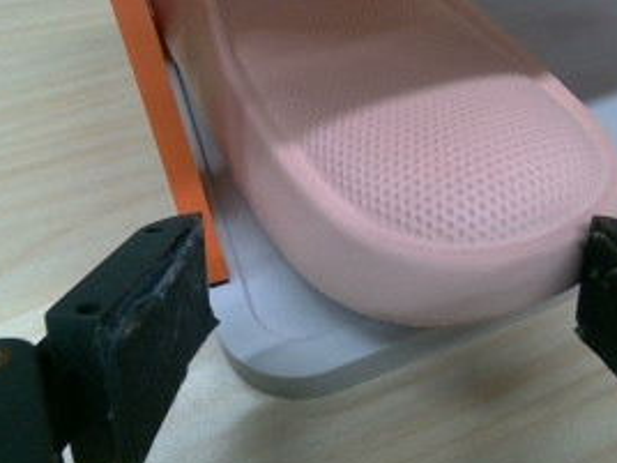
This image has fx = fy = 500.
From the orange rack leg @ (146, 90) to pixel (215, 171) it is 4.3 cm.
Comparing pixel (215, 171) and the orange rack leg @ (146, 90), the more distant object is pixel (215, 171).
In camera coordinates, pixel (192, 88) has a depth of 16.0 cm.
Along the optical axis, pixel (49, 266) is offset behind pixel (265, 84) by 2.1 cm.
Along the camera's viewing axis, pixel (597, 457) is 10.4 cm out.
